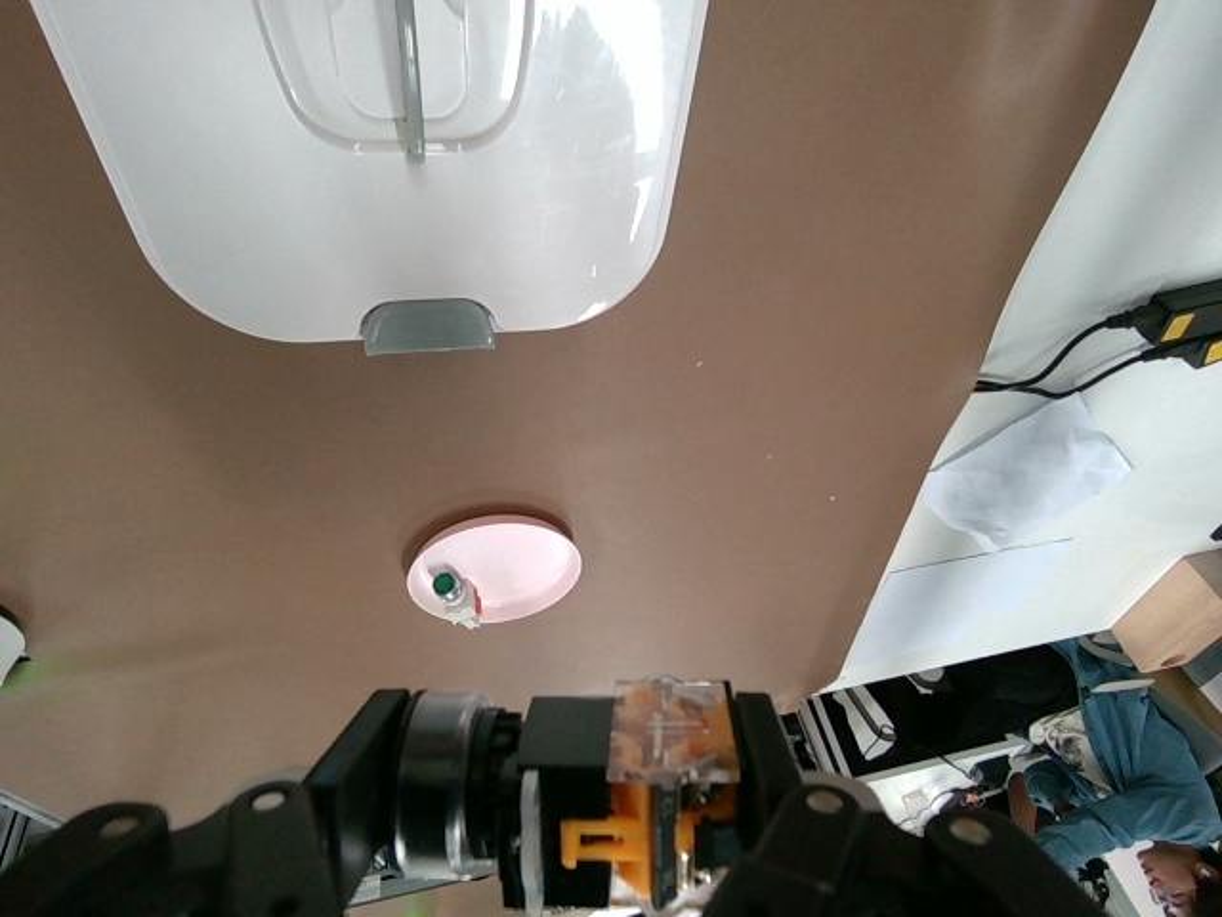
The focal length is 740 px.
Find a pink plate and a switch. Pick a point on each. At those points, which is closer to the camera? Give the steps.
Pink plate: at (526, 574), depth ≈ 82.0 cm
Switch: at (659, 774), depth ≈ 12.9 cm
Depths: 12.9 < 82.0
Closer to the camera: switch
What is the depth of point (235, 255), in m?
0.319
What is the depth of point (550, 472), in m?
0.712
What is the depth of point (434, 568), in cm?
77.3
